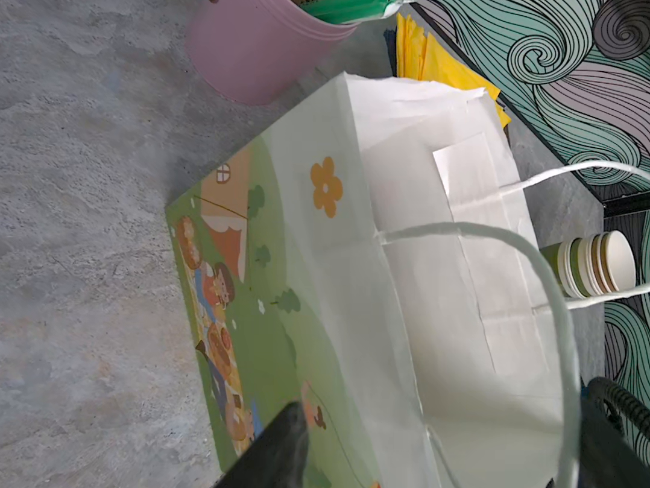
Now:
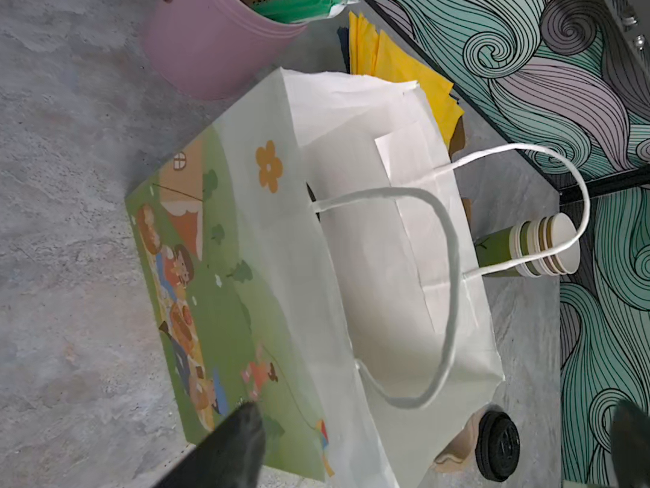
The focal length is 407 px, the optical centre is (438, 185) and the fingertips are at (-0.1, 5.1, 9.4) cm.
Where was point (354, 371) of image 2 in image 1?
[423, 438]
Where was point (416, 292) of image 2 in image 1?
[475, 326]
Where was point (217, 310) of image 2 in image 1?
[258, 339]
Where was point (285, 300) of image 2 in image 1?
[338, 340]
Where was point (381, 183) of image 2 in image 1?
[438, 203]
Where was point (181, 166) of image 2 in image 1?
[224, 178]
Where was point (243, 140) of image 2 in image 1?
[296, 155]
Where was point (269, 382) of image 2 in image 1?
[315, 427]
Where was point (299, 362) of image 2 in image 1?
[353, 413]
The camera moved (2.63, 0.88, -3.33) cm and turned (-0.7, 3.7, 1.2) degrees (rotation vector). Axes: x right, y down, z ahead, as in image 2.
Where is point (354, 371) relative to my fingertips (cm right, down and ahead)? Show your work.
Same point in image 1: (423, 438)
Lens distortion: small
With the camera's turn undone = (423, 438) rotated by (0.7, -3.7, -1.2) degrees = (402, 433)
Disparity in y = 433 - 371 = 62 px
Pixels from centre = 433 - 185 = 248 px
Depth = (focal length * move down - pixels from centre * move ahead) / disparity = (407 * 0.88 - 248 * (-3.33)) / 62 = (358.16 - (-825.84)) / 62 = 1184 / 62 = 19.1 cm
Right of the camera ~ -3.9 cm
Down from the camera ~ 8.1 cm
From the fingertips = (right, down, depth) - fingertips = (-3.9, 8.1, 19.1) - (-0.1, 5.1, 9.4) = (-3.8, 3.0, 9.7) cm
Would closing now pinch that exact spot? no
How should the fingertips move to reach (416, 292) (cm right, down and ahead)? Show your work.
Same point in image 1: (475, 326)
Lens distortion: small
With the camera's turn undone = (475, 326) rotated by (0.7, -3.7, -1.2) degrees = (451, 319)
Disparity in x = 451 - 416 = 35 px
Pixels from centre = 451 - 438 = 13 px
Depth = (focal length * move right - pixels from centre * move ahead) / disparity = (407 * 2.63 - 13 * (-3.33)) / 35 = (1070.41 - (-43.29)) / 35 = 1113.7 / 35 = 31.8 cm
Right of the camera ~ -1.7 cm
Down from the camera ~ 7.8 cm
From the fingertips = (right, down, depth) - fingertips = (-1.7, 7.8, 31.8) - (-0.1, 5.1, 9.4) = (-1.6, 2.7, 22.4) cm
Would closing now pinch that exact spot? no
